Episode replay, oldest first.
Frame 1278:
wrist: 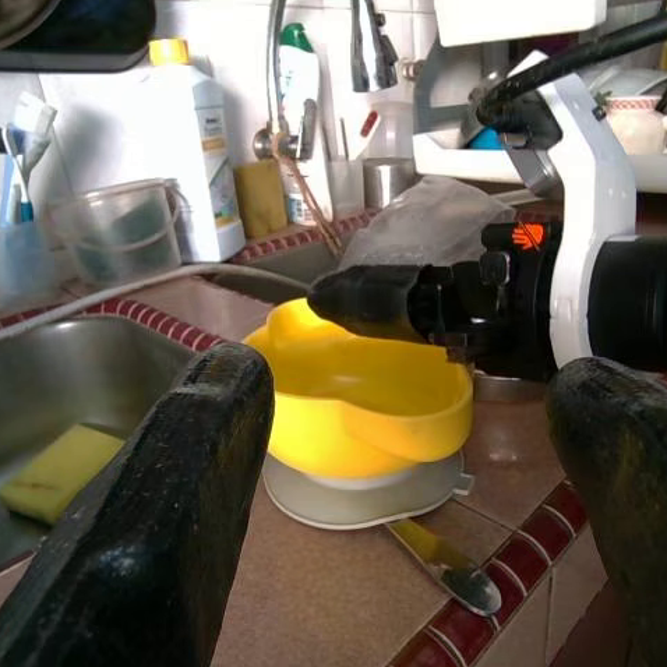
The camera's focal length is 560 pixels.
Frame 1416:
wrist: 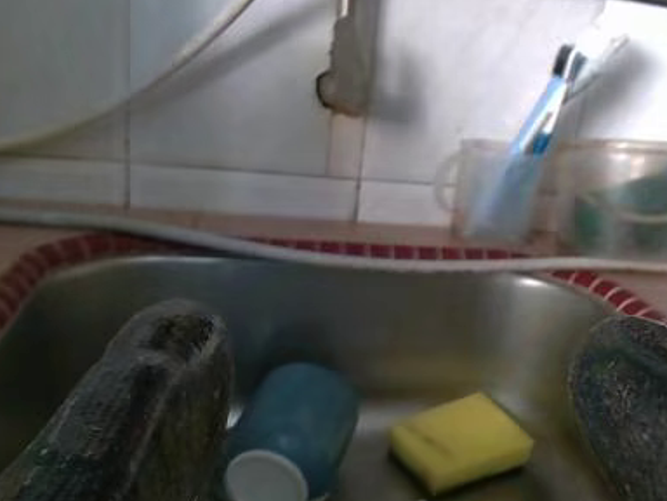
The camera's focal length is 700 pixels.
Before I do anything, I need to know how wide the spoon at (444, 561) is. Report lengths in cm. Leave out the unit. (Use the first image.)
1.4
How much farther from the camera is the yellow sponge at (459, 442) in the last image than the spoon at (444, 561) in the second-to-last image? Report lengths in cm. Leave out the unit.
31.1
